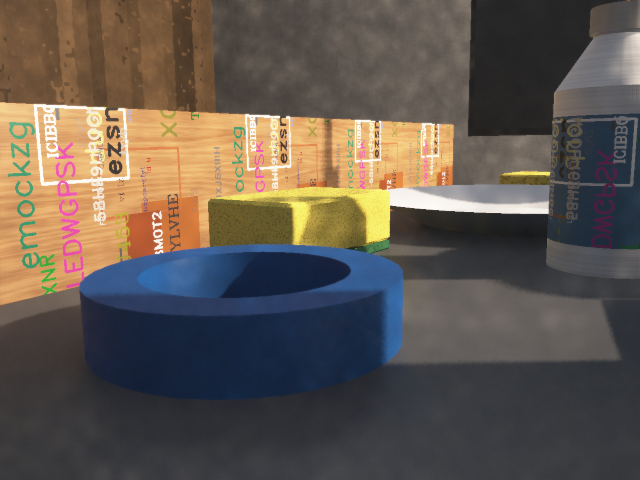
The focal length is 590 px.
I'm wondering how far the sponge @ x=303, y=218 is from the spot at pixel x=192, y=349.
About 6.2 inches
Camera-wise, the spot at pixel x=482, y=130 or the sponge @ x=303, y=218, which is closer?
The sponge @ x=303, y=218
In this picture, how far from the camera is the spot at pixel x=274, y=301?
About 6.8 inches
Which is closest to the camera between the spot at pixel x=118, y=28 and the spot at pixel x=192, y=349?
The spot at pixel x=192, y=349
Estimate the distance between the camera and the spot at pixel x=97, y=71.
About 126.3 inches
